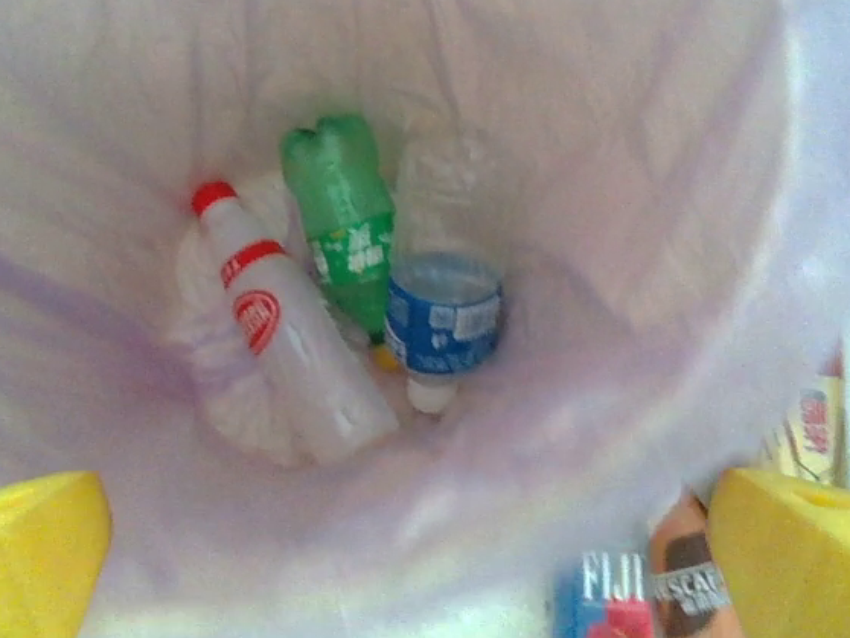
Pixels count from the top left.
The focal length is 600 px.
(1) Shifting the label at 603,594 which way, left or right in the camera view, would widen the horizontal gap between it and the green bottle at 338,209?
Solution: right
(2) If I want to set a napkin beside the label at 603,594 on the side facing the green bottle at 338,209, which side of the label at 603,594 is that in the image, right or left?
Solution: left
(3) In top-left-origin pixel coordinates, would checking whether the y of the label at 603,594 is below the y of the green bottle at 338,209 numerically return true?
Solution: no
